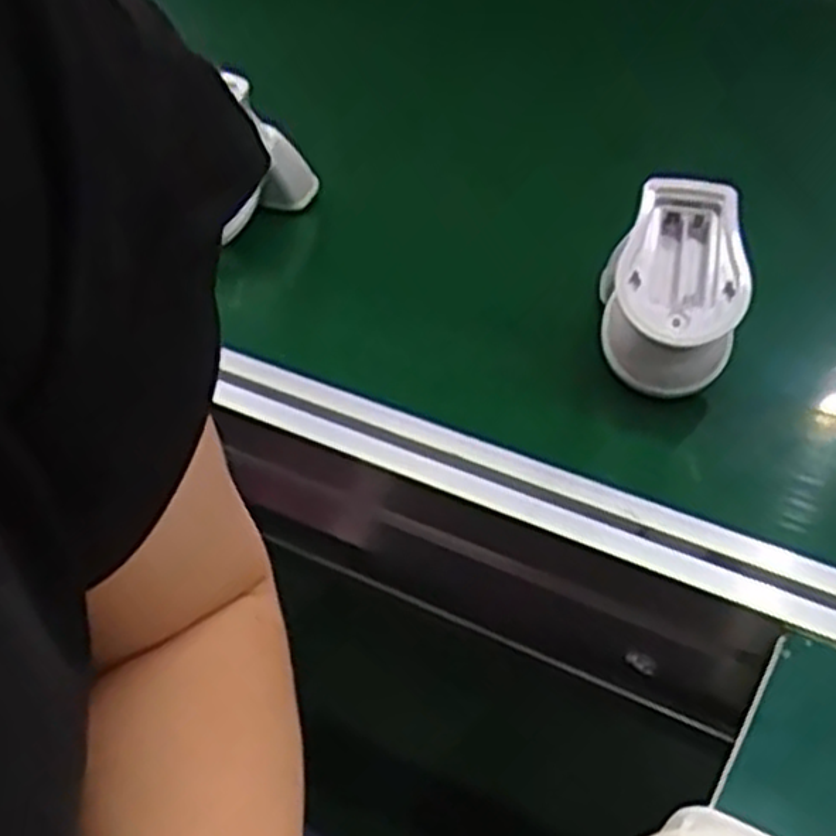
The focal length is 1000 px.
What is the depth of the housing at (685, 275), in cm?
47.8
